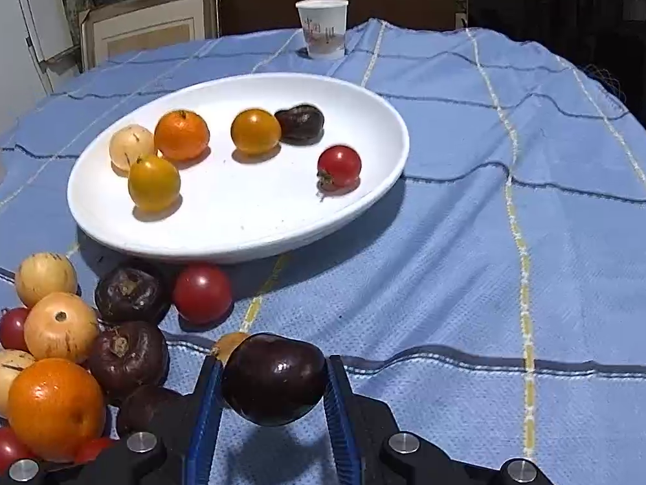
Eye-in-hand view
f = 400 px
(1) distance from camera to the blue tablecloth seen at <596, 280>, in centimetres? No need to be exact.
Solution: 19 cm
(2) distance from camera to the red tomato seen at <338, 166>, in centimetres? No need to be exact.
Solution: 25 cm
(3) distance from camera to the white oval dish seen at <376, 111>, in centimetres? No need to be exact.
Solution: 30 cm
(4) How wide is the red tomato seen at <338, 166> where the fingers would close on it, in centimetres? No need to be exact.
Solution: 3 cm
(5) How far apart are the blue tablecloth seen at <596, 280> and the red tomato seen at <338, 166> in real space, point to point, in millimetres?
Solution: 185 mm
